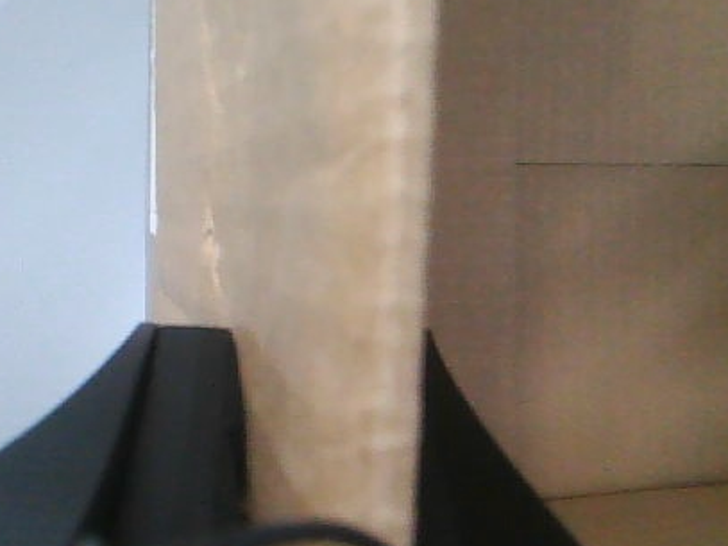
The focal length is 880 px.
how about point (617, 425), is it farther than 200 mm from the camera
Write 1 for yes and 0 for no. 1
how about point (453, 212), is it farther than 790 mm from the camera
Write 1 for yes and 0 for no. 0
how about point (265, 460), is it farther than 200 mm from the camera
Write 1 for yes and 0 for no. 0
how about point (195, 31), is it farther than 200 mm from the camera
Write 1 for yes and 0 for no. 0
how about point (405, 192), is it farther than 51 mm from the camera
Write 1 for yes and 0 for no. 1
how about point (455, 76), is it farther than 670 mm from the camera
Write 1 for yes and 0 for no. 0
